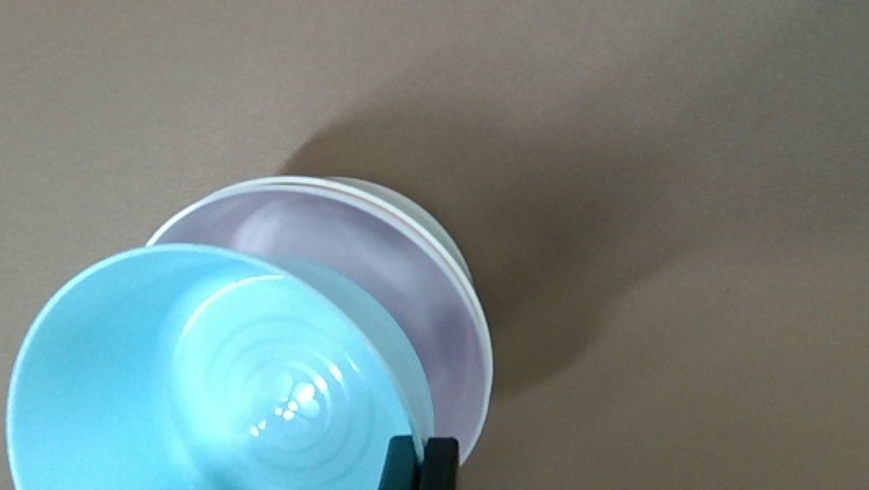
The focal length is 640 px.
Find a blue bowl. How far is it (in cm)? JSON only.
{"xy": [200, 410], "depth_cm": 19.4}
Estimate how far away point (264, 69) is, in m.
0.213
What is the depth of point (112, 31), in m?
0.213
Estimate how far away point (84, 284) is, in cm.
14.9
